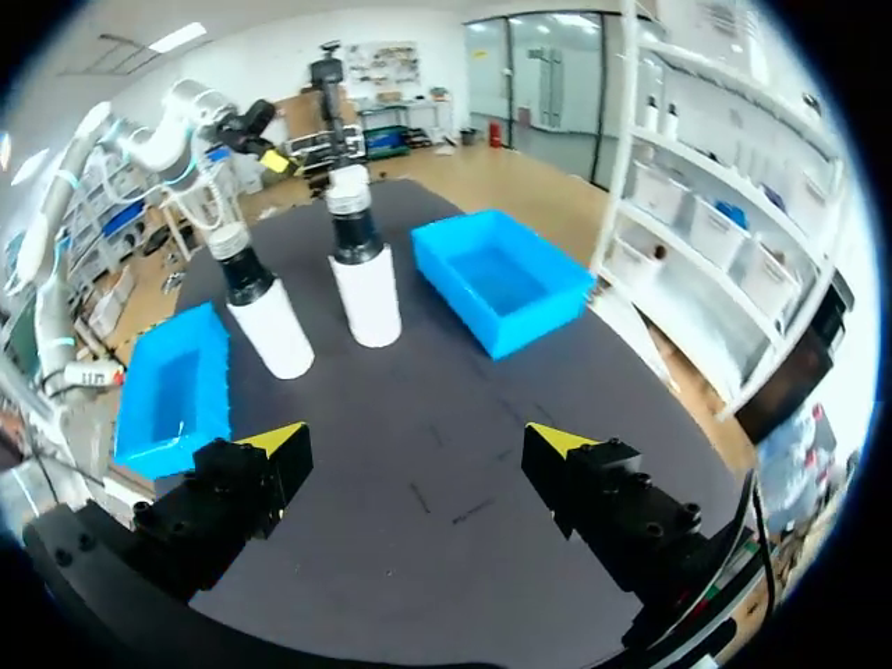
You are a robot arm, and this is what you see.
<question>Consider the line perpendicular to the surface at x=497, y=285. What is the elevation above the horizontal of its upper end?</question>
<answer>89 deg</answer>
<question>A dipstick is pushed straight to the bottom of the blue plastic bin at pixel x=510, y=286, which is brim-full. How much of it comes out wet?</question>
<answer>3 in</answer>
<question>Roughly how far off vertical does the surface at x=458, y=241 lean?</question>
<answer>6 deg</answer>
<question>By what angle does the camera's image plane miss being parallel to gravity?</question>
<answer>49 deg</answer>
